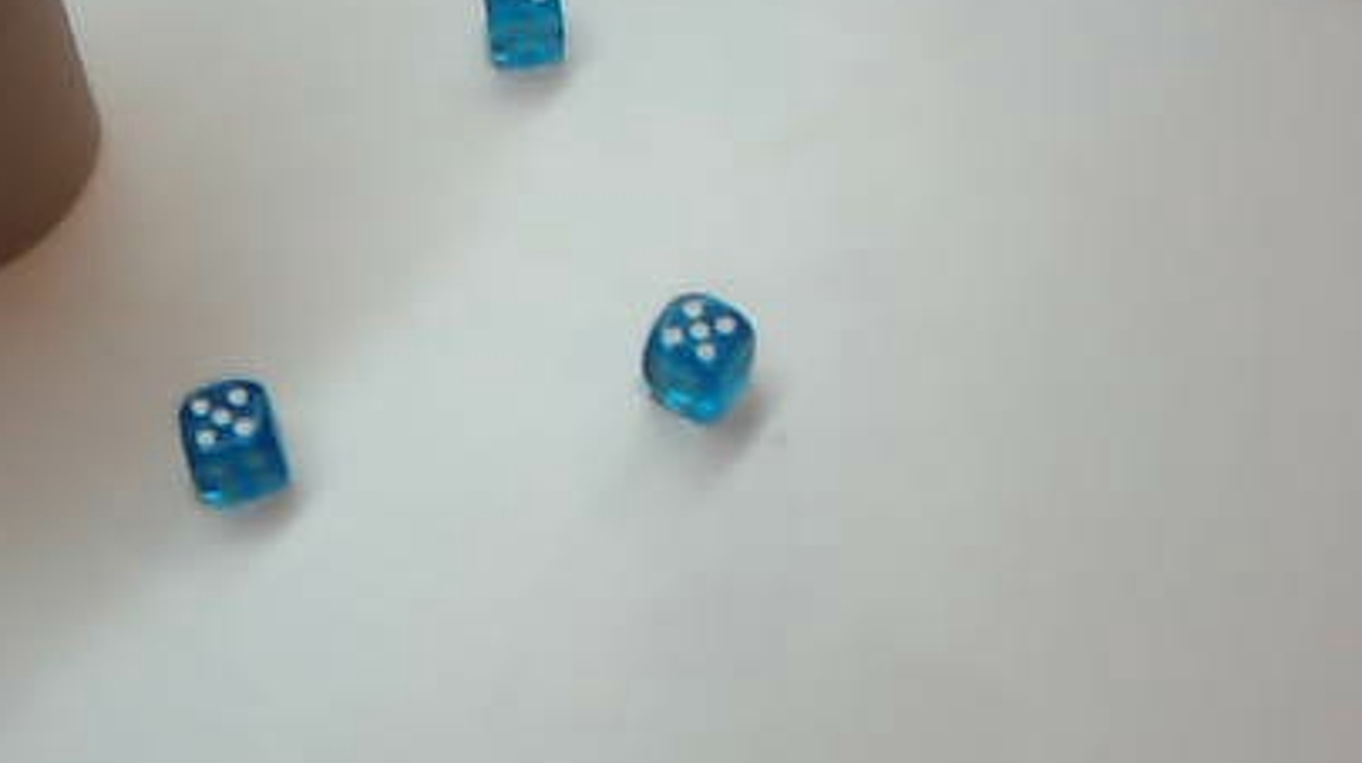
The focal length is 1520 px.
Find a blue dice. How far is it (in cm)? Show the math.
Pixel: (701, 347)
Opposite edges: (673, 407), (726, 302)
Apparent size = √((726 − 673)² + (407 − 302)²) = 118 px
Real size ≈ 1.5 cm
Distance from the camera = focal length × real size ÷ apparent size = 1520 × 1.5 ÷ 118 = 19.3 cm
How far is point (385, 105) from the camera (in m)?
0.239
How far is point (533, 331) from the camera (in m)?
0.213
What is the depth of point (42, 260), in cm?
22.7
